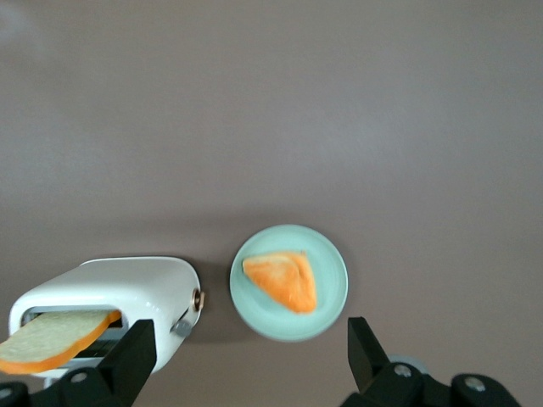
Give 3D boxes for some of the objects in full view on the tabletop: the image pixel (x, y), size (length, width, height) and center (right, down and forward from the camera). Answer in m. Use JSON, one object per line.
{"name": "light green plate", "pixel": [266, 317], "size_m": [0.198, 0.197, 0.021], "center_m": [0.031, 0.137, 0.565]}

